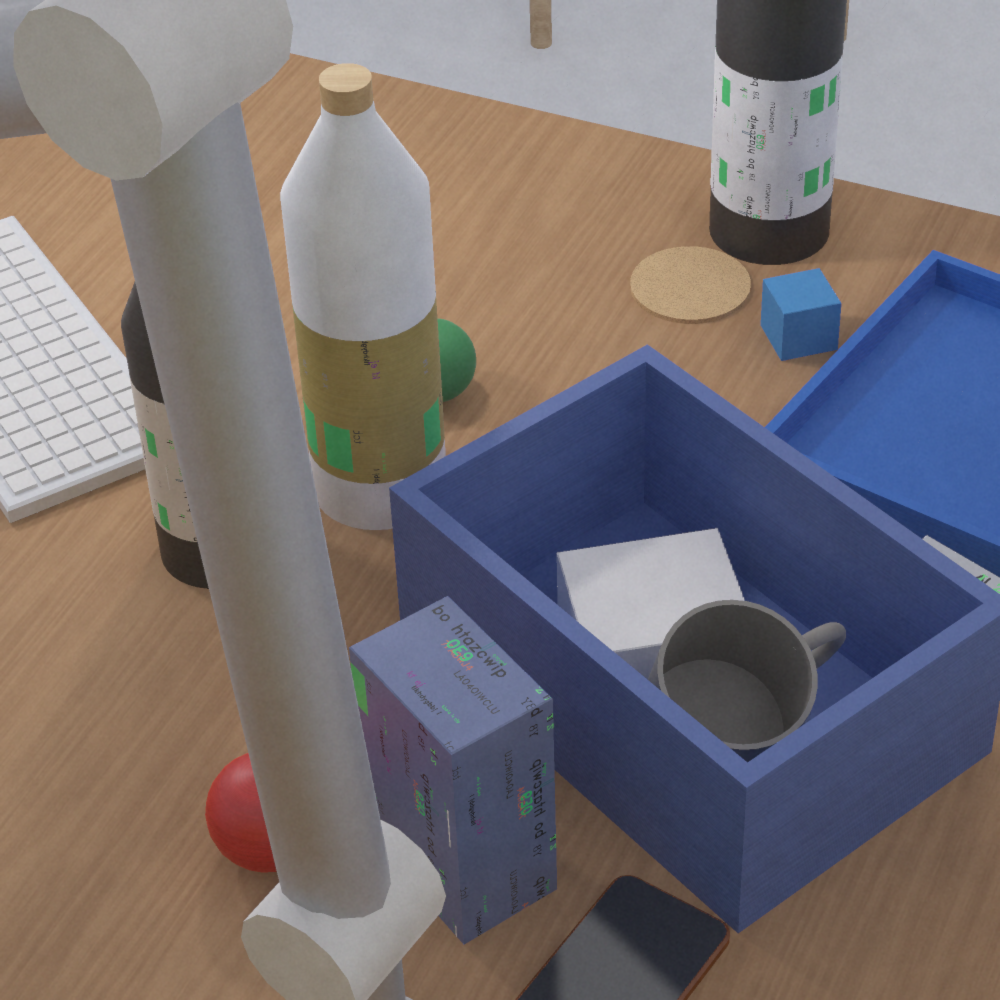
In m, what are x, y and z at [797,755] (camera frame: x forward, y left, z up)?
(1.245, -0.153, -0.131)

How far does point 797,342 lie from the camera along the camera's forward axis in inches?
65.25

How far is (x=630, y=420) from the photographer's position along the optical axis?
150.3 cm

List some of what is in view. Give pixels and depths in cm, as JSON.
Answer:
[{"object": "coaster", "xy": [690, 285], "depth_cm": 172.5}, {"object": "box", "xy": [461, 761], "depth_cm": 121.2}]

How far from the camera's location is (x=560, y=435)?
1.464 meters

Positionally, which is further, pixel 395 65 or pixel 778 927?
pixel 395 65

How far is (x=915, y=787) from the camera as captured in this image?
4.452 feet

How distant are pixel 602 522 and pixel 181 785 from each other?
324 mm

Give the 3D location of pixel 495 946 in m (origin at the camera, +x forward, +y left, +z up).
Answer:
(1.307, 0.002, -0.241)

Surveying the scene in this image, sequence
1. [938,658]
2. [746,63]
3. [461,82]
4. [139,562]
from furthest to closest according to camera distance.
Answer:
[461,82] → [746,63] → [139,562] → [938,658]

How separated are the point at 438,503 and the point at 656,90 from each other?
172.5cm

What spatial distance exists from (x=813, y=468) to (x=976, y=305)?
1.157 ft

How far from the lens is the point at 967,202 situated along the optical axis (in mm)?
2854

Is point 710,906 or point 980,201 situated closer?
point 710,906

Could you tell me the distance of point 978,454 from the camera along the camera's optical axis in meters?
1.584

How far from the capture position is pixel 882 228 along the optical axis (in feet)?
5.822

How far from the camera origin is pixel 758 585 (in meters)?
1.495

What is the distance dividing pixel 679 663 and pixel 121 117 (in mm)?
648
